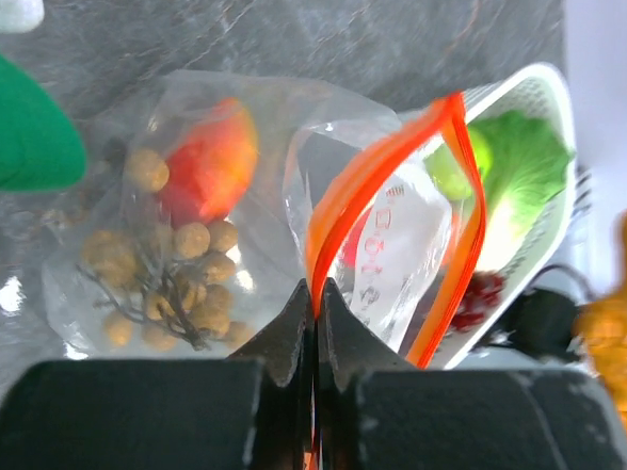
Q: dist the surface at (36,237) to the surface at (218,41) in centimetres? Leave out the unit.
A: 19
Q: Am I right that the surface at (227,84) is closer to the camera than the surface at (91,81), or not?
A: Nope
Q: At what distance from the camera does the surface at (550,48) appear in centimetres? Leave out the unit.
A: 55
